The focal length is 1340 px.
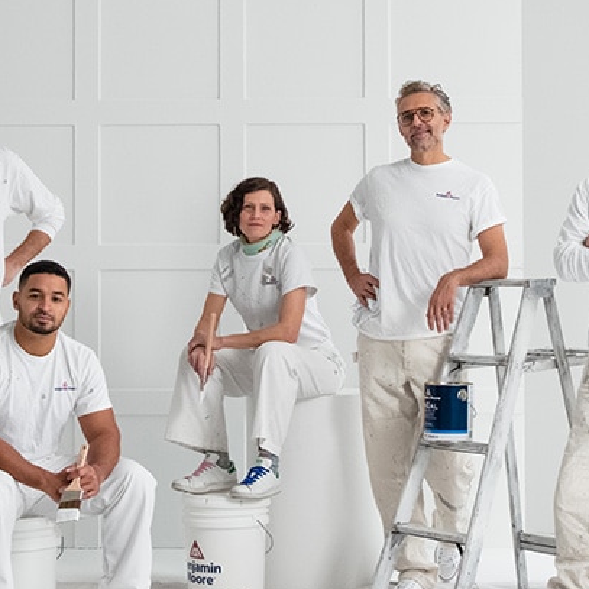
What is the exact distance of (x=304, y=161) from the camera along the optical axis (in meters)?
5.70

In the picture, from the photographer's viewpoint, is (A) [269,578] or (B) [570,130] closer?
(A) [269,578]

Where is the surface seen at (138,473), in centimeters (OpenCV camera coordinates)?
(-45, 52, 386)

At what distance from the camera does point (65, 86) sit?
5.70 meters

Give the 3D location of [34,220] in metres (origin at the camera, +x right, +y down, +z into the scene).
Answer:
(-0.94, -0.27, 4.80)

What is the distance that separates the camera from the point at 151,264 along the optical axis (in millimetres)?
5667

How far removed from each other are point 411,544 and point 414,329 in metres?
0.73

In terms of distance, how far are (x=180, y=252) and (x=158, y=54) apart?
858mm

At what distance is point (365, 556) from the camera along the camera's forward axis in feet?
15.5

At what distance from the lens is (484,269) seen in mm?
4404

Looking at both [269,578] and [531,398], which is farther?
[531,398]

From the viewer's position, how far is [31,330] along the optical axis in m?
3.91

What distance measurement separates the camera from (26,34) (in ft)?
18.7

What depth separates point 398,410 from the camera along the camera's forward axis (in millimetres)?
4525

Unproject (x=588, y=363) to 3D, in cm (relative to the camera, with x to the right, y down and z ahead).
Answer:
(89, 21, 409)

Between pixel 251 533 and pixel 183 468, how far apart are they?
1339 millimetres

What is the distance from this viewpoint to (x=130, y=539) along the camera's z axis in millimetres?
3826

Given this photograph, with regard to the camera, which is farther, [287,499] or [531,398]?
[531,398]

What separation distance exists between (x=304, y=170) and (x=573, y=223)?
1847 millimetres

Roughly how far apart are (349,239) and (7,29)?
1899mm

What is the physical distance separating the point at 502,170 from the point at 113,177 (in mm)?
1654
